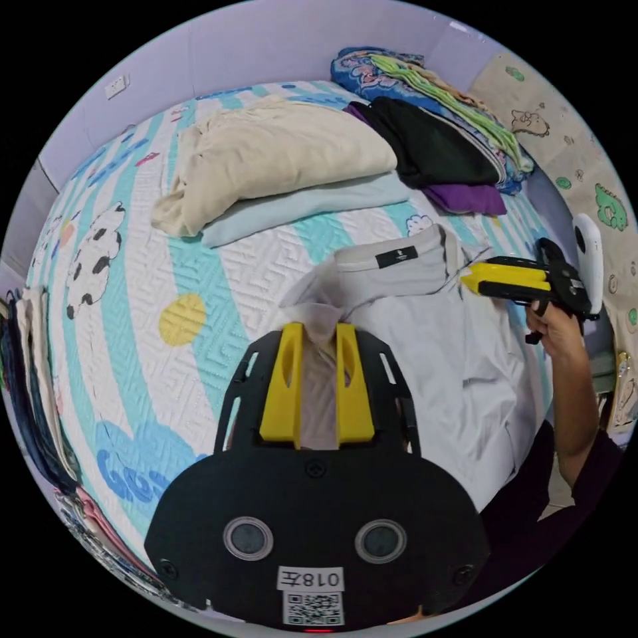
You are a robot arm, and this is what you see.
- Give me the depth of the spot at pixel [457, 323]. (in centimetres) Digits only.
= 23.3
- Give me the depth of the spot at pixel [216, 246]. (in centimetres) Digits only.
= 21.1
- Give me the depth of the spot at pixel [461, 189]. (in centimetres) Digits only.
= 26.2
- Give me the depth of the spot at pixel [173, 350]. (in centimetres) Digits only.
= 17.7
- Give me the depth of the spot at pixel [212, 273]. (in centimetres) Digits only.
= 20.5
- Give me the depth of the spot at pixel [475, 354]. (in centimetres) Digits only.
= 22.6
